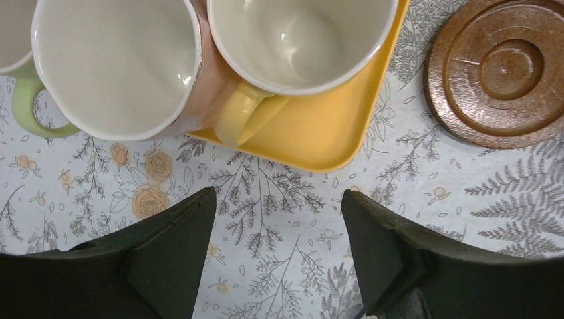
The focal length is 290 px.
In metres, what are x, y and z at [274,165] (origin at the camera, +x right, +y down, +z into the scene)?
(-0.008, 0.003, 0.241)

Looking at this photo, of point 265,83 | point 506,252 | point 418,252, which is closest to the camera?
point 418,252

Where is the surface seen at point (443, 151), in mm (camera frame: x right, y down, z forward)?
(123, -9, 218)

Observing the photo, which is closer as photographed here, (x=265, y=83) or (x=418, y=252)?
(x=418, y=252)

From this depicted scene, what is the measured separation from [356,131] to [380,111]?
0.95 inches

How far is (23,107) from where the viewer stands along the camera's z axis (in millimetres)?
163

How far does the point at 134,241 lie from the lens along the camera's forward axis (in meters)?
0.078

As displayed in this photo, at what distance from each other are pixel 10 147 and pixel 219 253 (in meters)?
0.233

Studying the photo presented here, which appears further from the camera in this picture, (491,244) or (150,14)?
(491,244)

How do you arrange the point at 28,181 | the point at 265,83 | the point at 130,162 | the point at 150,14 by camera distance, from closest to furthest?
the point at 265,83 < the point at 150,14 < the point at 130,162 < the point at 28,181

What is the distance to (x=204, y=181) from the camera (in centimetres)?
25.3

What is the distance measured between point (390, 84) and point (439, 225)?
120 mm

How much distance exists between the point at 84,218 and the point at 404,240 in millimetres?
307

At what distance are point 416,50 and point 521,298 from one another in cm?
20.4

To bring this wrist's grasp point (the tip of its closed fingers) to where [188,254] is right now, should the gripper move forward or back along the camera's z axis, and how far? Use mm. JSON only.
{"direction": "back", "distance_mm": 40}

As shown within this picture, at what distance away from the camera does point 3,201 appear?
292 millimetres

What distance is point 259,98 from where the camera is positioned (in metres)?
0.139

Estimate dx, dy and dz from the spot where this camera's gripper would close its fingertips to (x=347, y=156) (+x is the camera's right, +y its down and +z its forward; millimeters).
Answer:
(51, -23, 70)

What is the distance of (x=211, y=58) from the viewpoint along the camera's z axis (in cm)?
12.7

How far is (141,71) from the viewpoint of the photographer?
17.3 cm

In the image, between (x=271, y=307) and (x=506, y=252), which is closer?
(x=506, y=252)

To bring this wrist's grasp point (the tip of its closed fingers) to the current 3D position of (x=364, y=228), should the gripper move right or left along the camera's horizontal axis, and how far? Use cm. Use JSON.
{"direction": "right", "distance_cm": 3.5}

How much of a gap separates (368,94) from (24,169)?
33.2cm

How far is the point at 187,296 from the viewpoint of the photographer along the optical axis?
11.0cm

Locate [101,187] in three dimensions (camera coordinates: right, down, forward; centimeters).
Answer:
(-17.4, 2.4, 27.1)

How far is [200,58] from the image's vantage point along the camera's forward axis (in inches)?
4.68

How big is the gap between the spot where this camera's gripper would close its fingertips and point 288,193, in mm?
94
